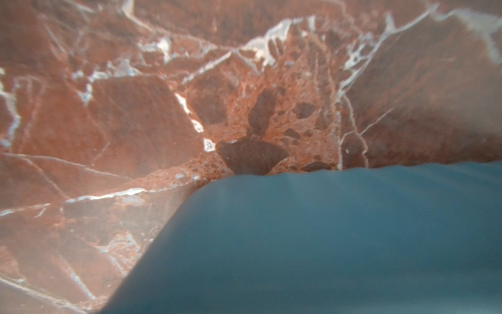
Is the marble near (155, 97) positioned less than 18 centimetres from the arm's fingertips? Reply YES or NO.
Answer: YES.
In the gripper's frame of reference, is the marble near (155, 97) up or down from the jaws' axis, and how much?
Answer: 7.5 centimetres up.
